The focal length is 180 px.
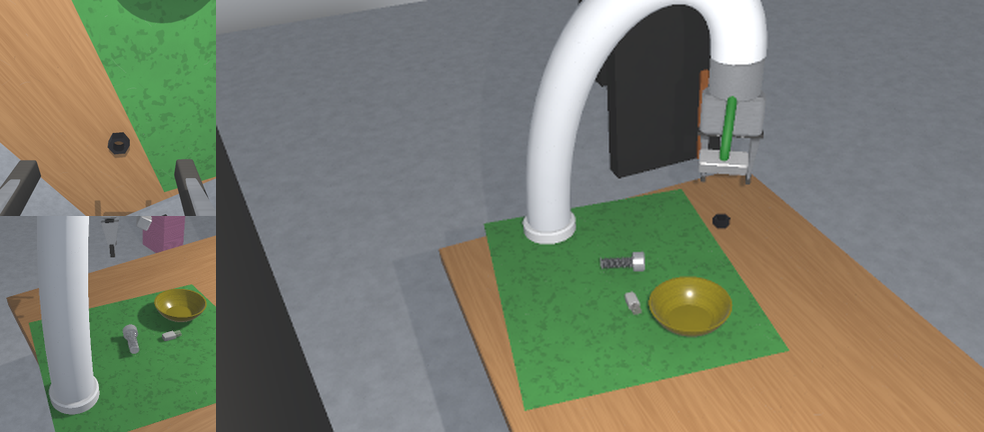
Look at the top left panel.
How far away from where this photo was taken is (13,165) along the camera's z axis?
5.192ft

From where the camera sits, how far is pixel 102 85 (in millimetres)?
221

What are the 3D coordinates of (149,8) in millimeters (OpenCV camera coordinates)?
(42, -100, 178)

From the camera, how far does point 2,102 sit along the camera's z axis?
0.800ft

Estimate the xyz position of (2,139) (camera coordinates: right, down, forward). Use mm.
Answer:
(-138, 42, 271)

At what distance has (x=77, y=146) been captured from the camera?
0.267 meters

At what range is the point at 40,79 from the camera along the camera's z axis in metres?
0.225

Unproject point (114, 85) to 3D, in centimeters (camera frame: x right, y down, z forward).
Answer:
(0.9, -2.7, 22.0)

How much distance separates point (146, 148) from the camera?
26.0cm

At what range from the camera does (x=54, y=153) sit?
0.277 m

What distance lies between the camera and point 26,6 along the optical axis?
0.625 ft

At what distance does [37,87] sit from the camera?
0.756 ft
